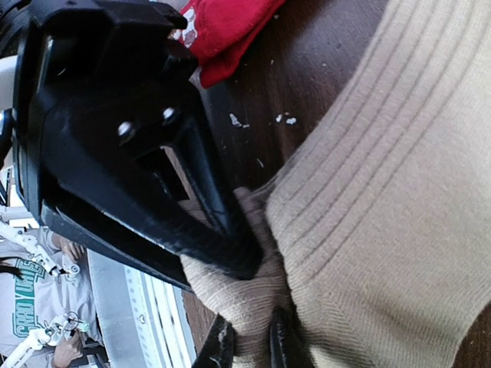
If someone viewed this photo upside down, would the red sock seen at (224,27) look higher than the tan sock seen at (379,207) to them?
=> no
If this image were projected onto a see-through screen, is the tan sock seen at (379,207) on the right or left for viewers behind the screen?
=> left
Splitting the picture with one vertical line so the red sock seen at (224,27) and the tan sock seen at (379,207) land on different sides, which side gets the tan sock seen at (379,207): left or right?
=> right
